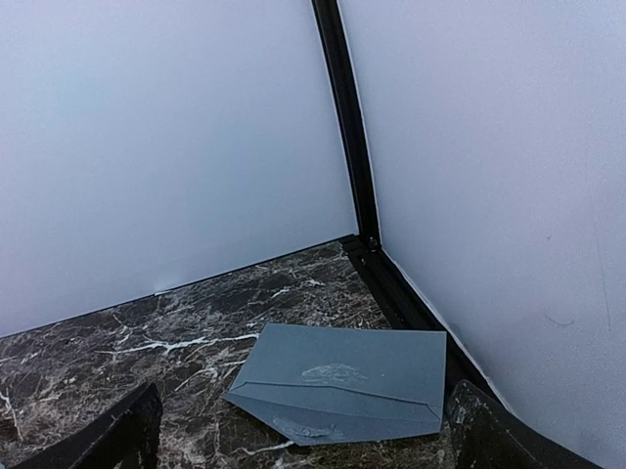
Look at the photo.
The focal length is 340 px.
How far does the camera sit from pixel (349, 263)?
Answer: Maybe 49.6 cm.
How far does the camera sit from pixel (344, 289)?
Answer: Maybe 44.5 cm.
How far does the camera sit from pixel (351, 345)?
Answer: Maybe 35.2 cm.
